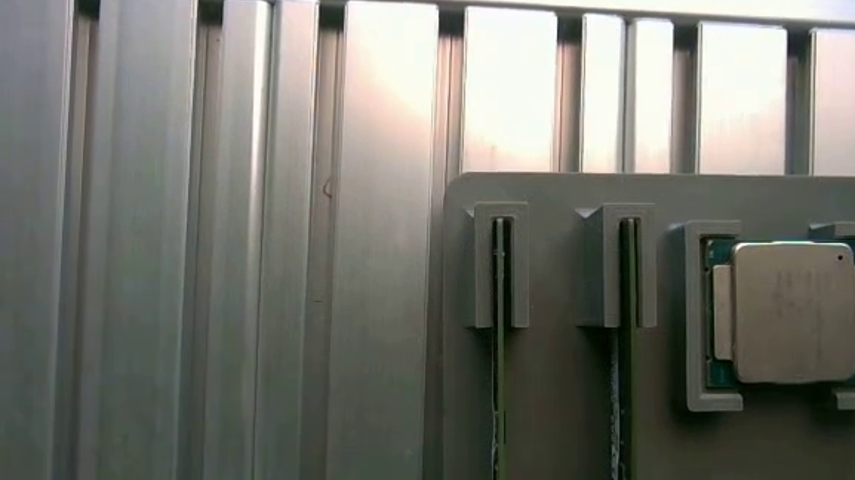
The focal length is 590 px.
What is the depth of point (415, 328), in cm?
19.0
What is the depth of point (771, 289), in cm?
17.5
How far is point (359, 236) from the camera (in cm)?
19.1
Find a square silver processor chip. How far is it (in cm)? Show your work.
Pixel: (794, 291)
Edge pixels: (792, 241), (796, 382)
Apparent size = √((796 − 792)² + (382 − 241)²) = 141 px
True size ≈ 4.2 cm
Depth = focal length × true size / apparent size = 590 × 4.2 / 141 = 17.6 cm
